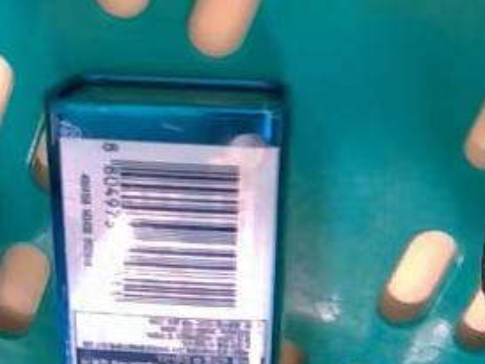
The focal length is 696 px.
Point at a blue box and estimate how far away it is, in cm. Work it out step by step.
Location: (173, 293)
Endpoints: (59, 287), (280, 287)
Apparent size = 280 - 59 = 221 px
Actual size: about 3.8 cm
Depth = focal length * actual size / apparent size = 696 * 3.8 / 221 = 12.0 cm
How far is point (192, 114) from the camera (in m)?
0.11
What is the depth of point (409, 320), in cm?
14.5
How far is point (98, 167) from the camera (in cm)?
11.1
